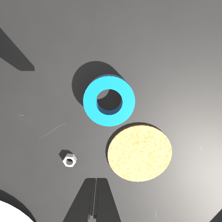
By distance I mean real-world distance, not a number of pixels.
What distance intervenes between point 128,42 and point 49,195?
251 mm

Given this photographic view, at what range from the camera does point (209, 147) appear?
0.26 metres

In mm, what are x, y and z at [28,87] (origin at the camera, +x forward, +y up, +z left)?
(227, 30, 104)

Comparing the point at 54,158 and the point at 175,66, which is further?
the point at 54,158

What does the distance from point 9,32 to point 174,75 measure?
0.20 meters

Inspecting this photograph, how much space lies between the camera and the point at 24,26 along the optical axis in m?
0.21

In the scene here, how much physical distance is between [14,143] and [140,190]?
0.20 metres

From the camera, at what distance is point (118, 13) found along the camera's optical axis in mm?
202

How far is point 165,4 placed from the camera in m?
0.20

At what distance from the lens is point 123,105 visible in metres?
0.21

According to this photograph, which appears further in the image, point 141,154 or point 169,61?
point 141,154

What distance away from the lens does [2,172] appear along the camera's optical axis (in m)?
0.27

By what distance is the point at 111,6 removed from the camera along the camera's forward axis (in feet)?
0.66

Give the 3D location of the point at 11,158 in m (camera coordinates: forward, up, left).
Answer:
(0.258, -0.068, 0.144)

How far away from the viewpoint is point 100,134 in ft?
0.81

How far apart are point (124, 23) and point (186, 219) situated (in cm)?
31.5
